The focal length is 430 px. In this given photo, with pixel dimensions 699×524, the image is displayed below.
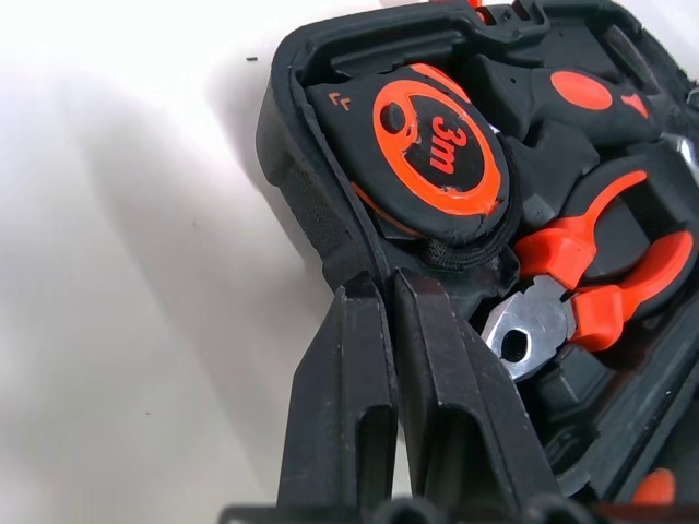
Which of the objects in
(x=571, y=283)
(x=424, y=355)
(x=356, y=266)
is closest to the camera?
(x=424, y=355)

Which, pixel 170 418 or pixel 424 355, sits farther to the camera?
pixel 170 418

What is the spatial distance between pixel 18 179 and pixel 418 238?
98mm

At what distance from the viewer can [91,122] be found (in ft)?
0.372

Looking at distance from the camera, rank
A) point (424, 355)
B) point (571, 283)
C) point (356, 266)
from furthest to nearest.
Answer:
point (571, 283) → point (356, 266) → point (424, 355)

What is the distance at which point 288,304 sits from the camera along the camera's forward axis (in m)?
0.121

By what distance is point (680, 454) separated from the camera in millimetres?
124

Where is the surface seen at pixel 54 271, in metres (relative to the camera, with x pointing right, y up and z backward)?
(-0.070, -0.002, -0.101)

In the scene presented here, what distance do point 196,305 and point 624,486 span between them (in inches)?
4.79

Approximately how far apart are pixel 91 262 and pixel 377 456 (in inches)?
3.33

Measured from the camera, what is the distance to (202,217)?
118 millimetres

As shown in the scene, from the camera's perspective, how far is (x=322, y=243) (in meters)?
0.112

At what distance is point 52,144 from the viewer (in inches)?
4.24

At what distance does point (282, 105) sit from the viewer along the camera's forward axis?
4.03 inches

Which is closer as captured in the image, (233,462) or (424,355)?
(424,355)

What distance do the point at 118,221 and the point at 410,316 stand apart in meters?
0.079

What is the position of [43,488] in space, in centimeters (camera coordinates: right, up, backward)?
(-6.3, -4.7, -8.8)

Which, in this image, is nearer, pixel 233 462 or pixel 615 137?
pixel 233 462

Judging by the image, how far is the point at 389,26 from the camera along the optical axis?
123mm

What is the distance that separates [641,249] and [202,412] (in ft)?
0.496

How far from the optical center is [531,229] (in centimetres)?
12.9

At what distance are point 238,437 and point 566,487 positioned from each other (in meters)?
0.082

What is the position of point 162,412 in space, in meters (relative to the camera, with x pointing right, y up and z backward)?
(-0.044, -0.035, -0.101)
